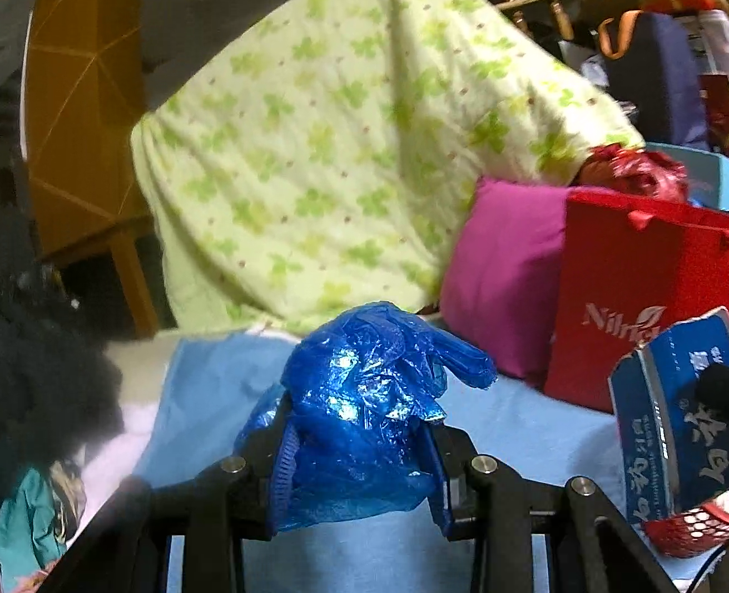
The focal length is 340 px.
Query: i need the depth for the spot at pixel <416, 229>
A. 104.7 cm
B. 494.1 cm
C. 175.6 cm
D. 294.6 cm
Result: A.
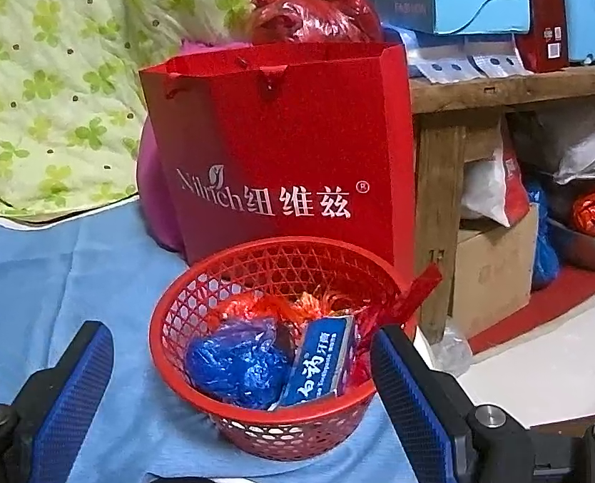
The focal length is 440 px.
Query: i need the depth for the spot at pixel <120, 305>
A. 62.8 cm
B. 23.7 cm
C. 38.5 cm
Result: A.
